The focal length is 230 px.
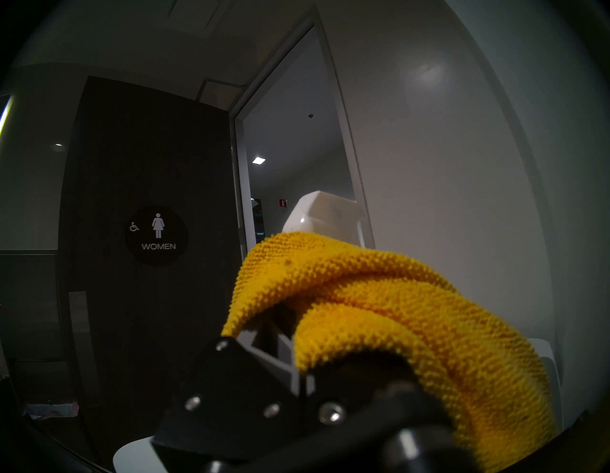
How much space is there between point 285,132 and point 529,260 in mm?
2411

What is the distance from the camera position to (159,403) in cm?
89.6

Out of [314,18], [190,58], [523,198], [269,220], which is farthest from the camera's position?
[269,220]

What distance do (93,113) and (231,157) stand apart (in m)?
0.823

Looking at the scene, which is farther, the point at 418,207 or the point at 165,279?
the point at 165,279

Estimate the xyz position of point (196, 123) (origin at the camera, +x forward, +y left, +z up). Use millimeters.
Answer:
(1356, 668, 709)

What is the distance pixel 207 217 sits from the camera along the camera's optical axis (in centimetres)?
129.0

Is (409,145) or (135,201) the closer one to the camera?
(409,145)

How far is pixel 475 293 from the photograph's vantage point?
0.505 metres

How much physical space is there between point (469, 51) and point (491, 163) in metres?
0.306

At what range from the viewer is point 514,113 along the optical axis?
1.339 ft

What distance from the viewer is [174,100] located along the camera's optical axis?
126.6 centimetres

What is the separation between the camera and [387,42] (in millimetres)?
651

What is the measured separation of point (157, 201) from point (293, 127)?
1695 mm

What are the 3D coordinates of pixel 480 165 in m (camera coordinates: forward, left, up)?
(0.490, -0.414, 0.168)

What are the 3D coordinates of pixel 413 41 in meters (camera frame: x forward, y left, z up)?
(0.583, -0.325, 0.584)

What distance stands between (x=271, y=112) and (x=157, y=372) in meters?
2.173

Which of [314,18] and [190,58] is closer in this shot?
[314,18]

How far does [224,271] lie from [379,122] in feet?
3.498

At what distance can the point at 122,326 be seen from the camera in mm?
886

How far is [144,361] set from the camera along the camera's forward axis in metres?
0.907

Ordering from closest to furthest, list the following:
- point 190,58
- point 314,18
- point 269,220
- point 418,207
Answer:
point 418,207 < point 314,18 < point 190,58 < point 269,220

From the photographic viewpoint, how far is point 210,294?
1.203 meters
